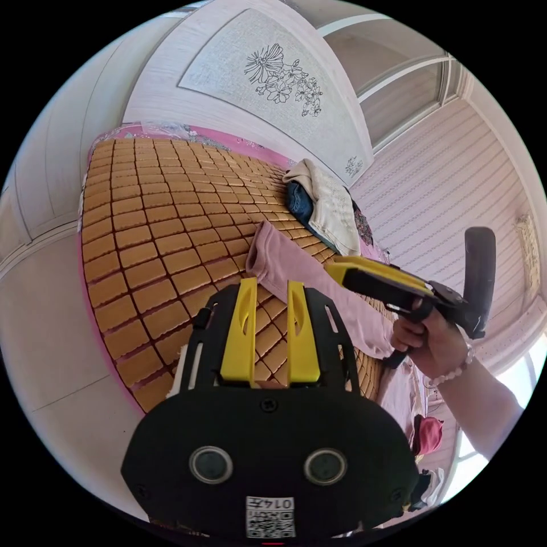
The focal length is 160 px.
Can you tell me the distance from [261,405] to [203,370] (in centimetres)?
3.0

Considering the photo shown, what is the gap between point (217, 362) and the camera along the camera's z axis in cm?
6.3

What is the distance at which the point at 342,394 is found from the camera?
0.157 feet

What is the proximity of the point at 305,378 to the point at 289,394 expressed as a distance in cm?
1.3

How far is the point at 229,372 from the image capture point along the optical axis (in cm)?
6.0

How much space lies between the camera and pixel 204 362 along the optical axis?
63 mm

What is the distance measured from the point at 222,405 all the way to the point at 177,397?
1.8cm

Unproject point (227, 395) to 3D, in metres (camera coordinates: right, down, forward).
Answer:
(-0.017, 0.042, 0.047)

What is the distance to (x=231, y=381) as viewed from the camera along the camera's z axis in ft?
0.195

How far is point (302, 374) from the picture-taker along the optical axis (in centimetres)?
6.1

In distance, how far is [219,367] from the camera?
0.061 metres

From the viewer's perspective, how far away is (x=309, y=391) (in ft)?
0.162

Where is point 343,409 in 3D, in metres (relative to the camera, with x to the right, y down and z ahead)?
(0.024, 0.046, 0.042)

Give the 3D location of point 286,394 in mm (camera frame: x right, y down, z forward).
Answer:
(4, 41, 49)

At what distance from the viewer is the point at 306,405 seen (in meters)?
0.045
